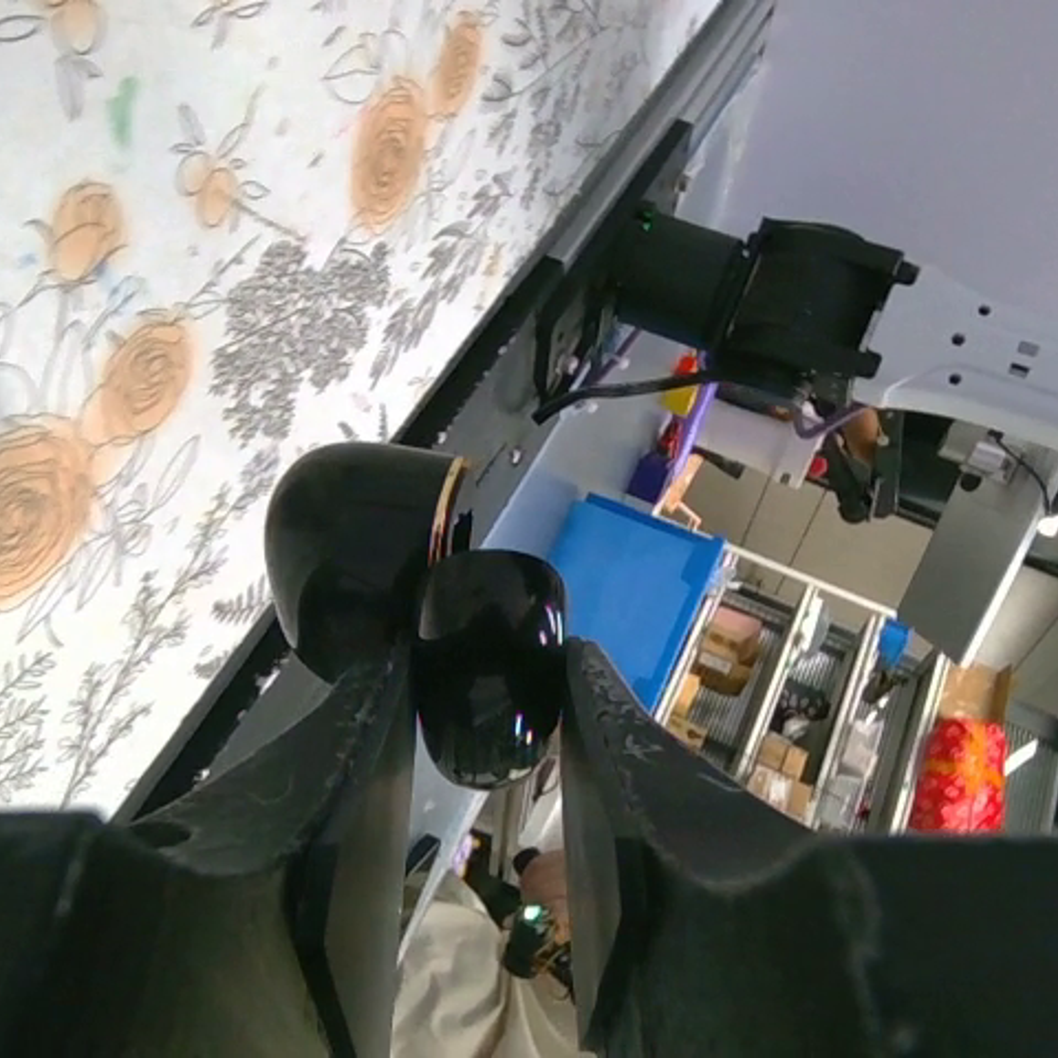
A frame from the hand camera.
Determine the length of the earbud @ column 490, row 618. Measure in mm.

34 millimetres

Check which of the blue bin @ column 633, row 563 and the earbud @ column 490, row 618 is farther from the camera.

The blue bin

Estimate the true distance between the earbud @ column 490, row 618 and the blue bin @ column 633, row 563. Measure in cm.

57 centimetres

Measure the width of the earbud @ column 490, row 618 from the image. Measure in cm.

2 centimetres

